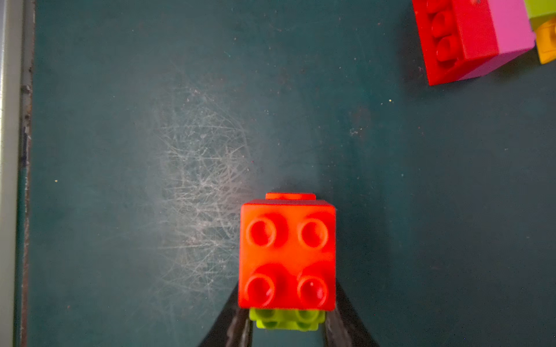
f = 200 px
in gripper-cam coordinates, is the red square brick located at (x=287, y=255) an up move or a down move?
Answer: up
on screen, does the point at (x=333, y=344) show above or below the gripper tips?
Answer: below
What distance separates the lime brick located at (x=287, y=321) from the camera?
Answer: 78 mm
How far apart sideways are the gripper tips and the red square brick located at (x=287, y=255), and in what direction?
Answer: 2 mm right
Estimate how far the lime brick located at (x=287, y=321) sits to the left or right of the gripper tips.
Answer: 2 mm right
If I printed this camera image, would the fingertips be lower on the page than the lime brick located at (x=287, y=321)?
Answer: no
